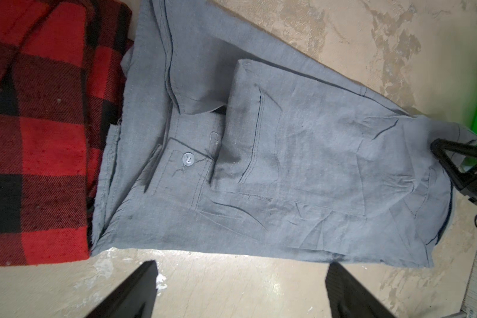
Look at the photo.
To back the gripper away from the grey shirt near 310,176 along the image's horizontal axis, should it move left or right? left
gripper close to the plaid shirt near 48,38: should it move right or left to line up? left
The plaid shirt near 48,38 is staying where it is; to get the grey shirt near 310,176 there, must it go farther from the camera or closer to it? closer
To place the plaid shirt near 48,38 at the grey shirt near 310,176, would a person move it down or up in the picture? down
